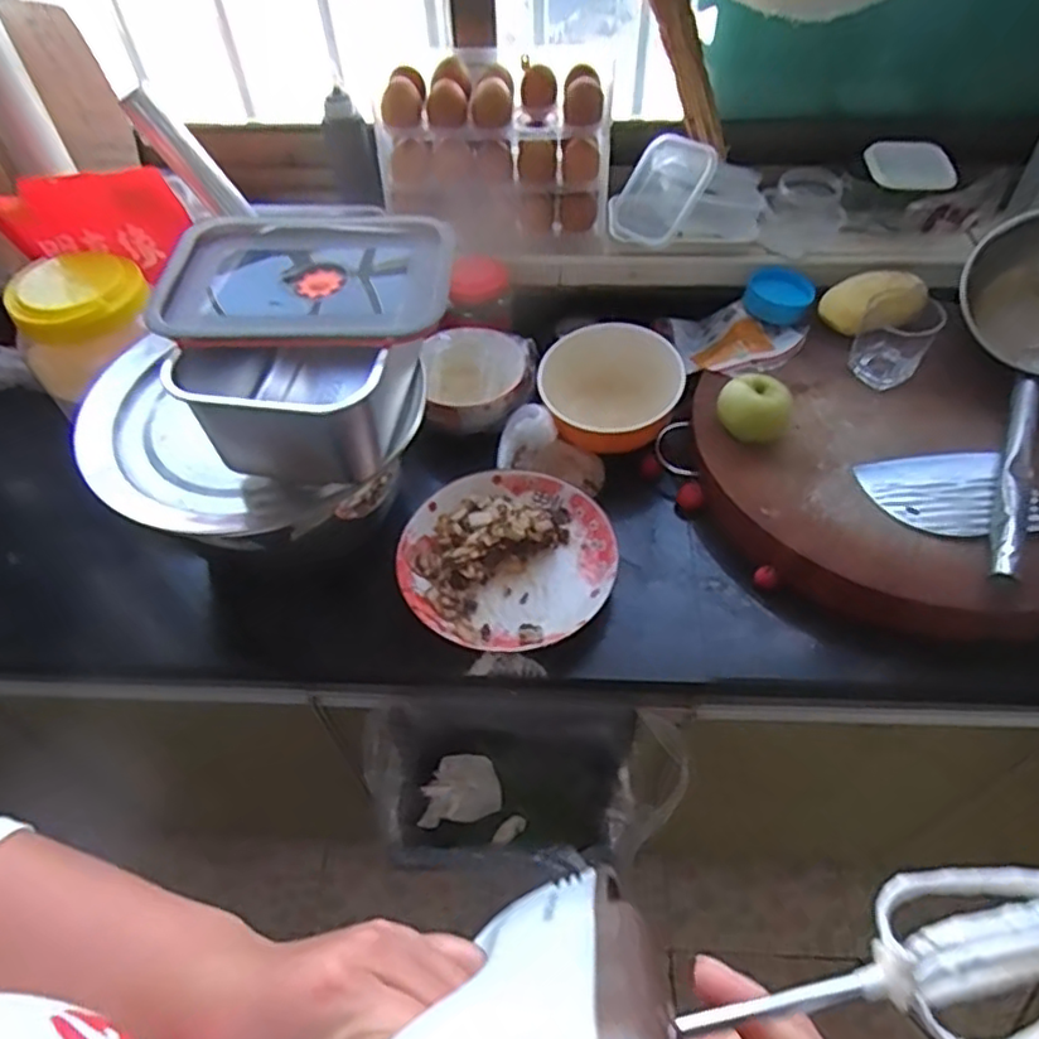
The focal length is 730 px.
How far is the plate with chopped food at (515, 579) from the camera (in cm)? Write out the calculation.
Edges: (395, 561), (619, 561)
Actual size ≈ 21.1 cm
Apparent size = 619 − 395 = 224 px
Distance from the camera = focal length × actual size ÷ apparent size = 730 × 21.1 ÷ 224 = 68.8 cm
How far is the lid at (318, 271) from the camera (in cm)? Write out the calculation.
Edges: (154, 285), (448, 285)
Actual size ≈ 23.0 cm
Apparent size = 448 − 154 = 294 px
Distance from the camera = focal length × actual size ÷ apparent size = 730 × 23.0 ÷ 294 = 57.1 cm
